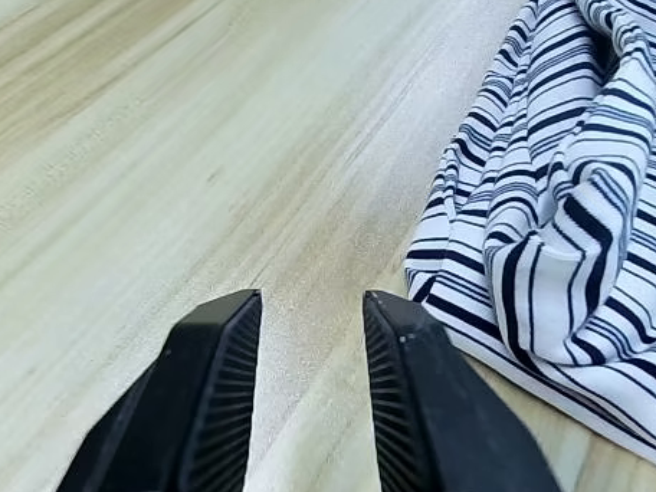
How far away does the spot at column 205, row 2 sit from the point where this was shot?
0.262 meters.

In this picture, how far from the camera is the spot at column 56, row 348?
0.148 meters.

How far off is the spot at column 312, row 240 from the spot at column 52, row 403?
0.107 meters.

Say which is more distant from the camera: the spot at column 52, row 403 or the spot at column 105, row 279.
The spot at column 105, row 279.

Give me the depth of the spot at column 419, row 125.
0.216 meters.

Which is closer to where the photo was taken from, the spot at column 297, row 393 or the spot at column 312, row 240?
The spot at column 297, row 393.

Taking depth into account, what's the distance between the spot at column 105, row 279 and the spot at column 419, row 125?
0.155 meters.

